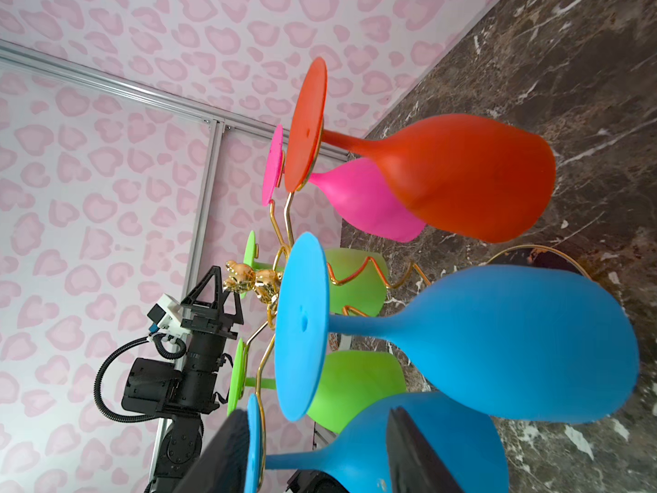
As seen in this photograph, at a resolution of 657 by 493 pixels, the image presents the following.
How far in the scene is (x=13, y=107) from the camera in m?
0.70

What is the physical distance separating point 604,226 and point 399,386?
0.801ft

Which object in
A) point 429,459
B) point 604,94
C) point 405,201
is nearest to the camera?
point 429,459

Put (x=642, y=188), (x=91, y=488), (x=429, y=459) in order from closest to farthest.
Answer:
(x=429, y=459)
(x=642, y=188)
(x=91, y=488)

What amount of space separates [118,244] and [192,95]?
1.353 ft

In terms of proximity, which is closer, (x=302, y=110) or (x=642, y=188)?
(x=302, y=110)

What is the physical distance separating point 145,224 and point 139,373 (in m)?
0.44

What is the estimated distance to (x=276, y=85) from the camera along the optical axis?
752mm

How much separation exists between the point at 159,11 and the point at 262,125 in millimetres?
344

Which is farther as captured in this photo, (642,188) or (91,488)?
(91,488)

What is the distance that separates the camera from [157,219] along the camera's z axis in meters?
0.78

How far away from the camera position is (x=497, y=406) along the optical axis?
144 mm

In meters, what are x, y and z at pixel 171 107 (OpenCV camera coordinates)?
(-0.424, -0.351, 0.812)

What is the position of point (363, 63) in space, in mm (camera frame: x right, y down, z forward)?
(73, -365, 665)

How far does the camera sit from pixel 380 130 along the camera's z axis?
30.68 inches

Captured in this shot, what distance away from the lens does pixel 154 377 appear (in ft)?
1.47

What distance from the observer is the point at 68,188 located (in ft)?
2.36

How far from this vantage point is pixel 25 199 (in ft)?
2.25

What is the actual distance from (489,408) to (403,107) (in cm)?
65.4

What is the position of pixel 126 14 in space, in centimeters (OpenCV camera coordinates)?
(-40.8, -43.8, 60.5)

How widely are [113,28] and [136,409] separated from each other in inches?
27.98

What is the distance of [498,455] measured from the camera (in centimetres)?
16.9

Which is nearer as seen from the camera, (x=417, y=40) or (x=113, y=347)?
(x=417, y=40)
